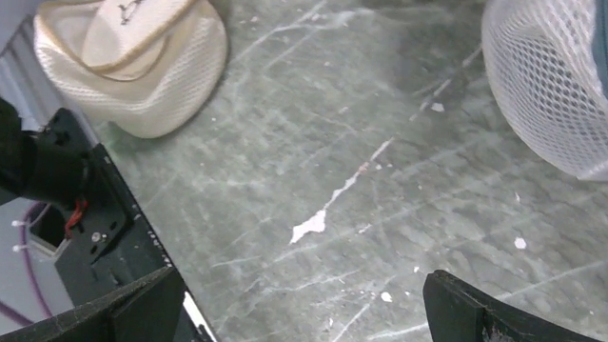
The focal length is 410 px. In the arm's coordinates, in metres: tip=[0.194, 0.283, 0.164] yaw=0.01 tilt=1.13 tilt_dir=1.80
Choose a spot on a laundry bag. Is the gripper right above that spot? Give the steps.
Laundry bag: pixel (600, 64)
Spot straight below the gripper: (407, 295)
Error right in the picture ≈ 0.107 m
Error up in the picture ≈ 0.079 m
Picture right, in the arm's axes = (cos(yaw), sin(yaw)) = (cos(0.01), sin(0.01)) = (1.000, 0.010)
Picture up, in the arm's axes = (-sin(yaw), cos(yaw)) = (-0.010, 1.000)
Move = error right * picture right + error up * picture up = 0.107 * (1.000, 0.010) + 0.079 * (-0.010, 1.000) = (0.106, 0.080) m
New position = tip + move = (0.194, 0.283) + (0.106, 0.080) = (0.300, 0.363) m
Distance to move = sqrt(0.106^2 + 0.080^2) = 0.133 m
Lined up (within 0.02 m)? 0.133 >= 0.02, so no
